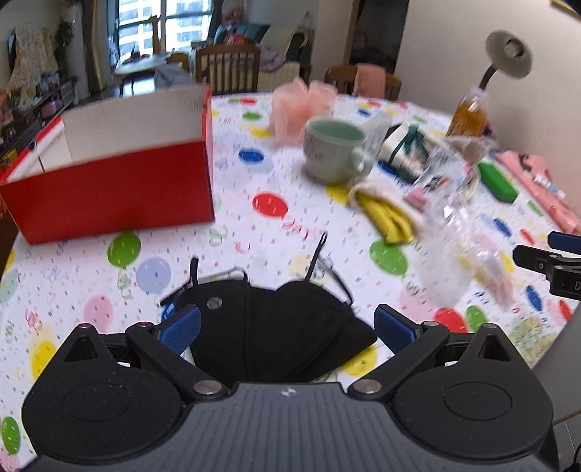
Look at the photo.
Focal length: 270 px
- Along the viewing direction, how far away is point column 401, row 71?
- 1.090 m
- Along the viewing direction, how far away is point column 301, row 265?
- 0.282 m
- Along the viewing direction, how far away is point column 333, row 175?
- 0.371 m
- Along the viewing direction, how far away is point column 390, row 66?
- 2.872 m
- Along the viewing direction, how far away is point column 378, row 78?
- 1.080 m
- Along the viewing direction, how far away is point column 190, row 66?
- 3.144 m
